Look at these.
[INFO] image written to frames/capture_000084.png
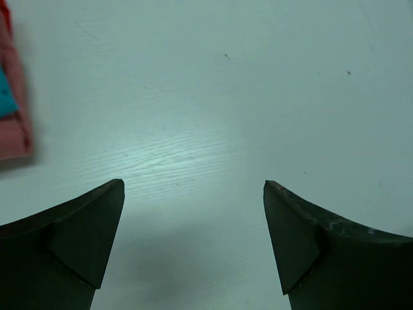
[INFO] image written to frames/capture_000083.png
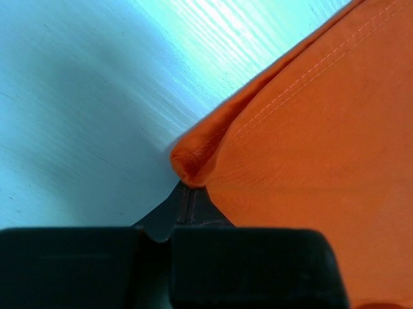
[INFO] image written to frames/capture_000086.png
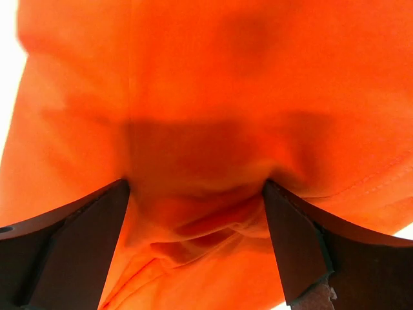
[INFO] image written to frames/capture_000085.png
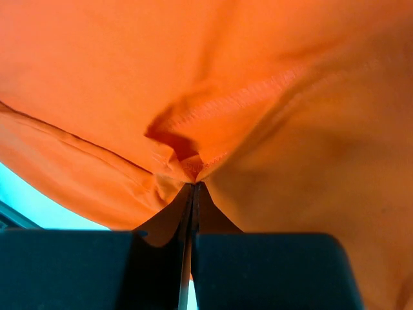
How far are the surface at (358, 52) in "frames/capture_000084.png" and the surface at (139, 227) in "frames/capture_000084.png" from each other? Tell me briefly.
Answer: Roughly 43.4 cm in a straight line.
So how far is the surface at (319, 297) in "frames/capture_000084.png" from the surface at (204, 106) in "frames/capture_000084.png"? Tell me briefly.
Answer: Somewhere around 28.4 cm.
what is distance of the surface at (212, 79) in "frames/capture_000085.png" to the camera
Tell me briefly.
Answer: About 14.5 cm from the camera.
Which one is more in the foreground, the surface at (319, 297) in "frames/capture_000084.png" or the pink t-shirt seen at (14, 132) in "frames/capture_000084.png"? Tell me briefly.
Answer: The surface at (319, 297) in "frames/capture_000084.png" is the nearer one.
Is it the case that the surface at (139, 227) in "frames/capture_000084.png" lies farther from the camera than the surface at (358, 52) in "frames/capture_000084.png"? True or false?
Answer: false
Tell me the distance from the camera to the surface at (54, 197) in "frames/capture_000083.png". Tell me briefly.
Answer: It's roughly 14.0 cm from the lens.
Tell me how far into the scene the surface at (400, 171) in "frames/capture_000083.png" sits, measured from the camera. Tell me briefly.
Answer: It's about 17.4 cm away.
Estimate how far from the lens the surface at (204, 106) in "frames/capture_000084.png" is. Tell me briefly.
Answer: Depth: 33.9 cm.
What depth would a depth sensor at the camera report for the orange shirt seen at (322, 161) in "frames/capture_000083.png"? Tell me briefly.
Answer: It's roughly 15.8 cm from the lens.
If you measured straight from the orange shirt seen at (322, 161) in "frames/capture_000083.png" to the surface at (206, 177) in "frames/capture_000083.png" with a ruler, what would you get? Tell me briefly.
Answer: ~7.6 cm
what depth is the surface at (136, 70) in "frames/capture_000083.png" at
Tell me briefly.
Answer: Looks like 11.9 cm.
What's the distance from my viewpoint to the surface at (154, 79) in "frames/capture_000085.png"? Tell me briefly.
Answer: 16.4 cm or so.
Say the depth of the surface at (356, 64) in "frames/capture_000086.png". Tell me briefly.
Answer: It's 11.1 cm away.
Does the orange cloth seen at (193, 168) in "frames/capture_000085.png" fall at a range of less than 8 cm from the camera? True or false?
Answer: false
